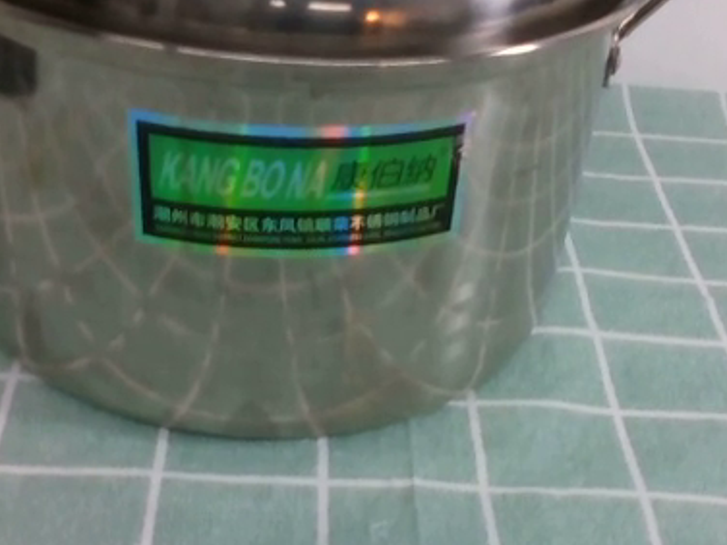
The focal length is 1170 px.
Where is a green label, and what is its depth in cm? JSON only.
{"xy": [248, 188], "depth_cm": 29.7}
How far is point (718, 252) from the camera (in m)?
0.483
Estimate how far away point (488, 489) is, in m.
0.358
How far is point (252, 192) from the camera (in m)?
0.298
